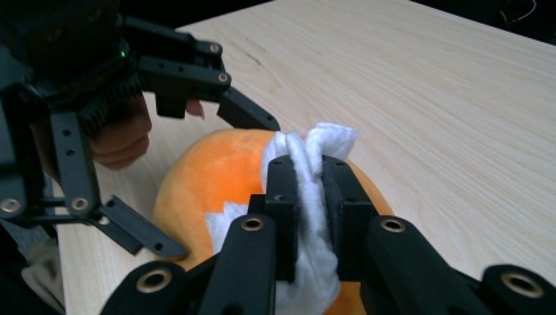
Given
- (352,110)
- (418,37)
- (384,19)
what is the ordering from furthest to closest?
(384,19) > (418,37) > (352,110)

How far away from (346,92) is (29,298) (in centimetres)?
38.7

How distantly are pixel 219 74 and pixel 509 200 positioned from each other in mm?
236

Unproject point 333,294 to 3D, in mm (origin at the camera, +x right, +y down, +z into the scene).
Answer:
(15, 38, 78)

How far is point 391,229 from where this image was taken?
6.6 centimetres

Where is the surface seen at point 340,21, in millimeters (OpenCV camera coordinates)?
(103, -224, 468)

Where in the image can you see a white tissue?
(308, 197)

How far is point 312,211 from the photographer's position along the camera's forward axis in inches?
3.39

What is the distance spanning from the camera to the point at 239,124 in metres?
0.170

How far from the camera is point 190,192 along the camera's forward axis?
107 millimetres

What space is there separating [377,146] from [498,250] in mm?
120

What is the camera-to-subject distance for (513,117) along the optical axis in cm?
28.6

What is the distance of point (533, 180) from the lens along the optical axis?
0.762 ft

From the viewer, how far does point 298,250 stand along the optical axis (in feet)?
0.263

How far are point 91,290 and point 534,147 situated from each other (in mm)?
378

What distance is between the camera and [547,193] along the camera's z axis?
0.223m

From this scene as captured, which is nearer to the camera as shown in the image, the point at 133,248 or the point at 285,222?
the point at 285,222

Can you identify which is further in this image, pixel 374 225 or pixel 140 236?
pixel 140 236
